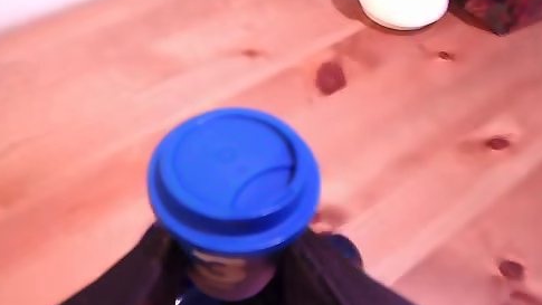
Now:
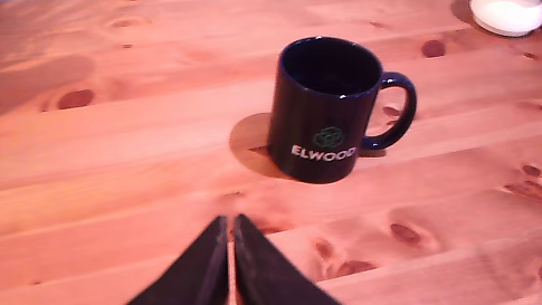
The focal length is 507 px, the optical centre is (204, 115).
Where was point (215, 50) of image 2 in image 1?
[28, 172]
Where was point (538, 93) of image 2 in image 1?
[475, 119]
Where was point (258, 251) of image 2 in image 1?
on the gripper
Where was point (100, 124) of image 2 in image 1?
out of view
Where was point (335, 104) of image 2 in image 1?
out of view
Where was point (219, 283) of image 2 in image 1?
on the gripper
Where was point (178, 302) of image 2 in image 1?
on the gripper
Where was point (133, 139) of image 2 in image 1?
out of view
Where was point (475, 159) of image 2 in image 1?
[440, 275]
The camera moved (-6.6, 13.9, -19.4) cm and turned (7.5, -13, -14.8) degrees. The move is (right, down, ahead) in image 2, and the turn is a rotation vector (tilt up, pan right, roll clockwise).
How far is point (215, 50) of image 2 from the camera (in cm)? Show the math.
Match in image 1: (28, 172)
Lens distortion: small
Without the rotation = (28, 172) rotated by (-7.5, 13, 14.8) degrees = (130, 204)
Disparity in y = 204 − 50 = 154 px
Pixels from centre = 204 − 115 = 89 px
Depth = (focal length × move down − pixels from centre × move ahead) / disparity = (507 × 13.9 − 89 × (-19.4)) / 154 = (7047.3 − (-1726.6)) / 154 = 8773.9 / 154 = 57.0 cm
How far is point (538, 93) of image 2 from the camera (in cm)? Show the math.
Match in image 1: (475, 119)
Lens distortion: small
Without the rotation = (475, 119) rotated by (-7.5, 13, 14.8) degrees = (631, 291)
Disparity in y = 291 − 93 = 198 px
Pixels from centre = 291 − 115 = 176 px
Depth = (focal length × move down − pixels from centre × move ahead) / disparity = (507 × 13.9 − 176 × (-19.4)) / 198 = (7047.3 − (-3414.4)) / 198 = 10461.7 / 198 = 52.8 cm
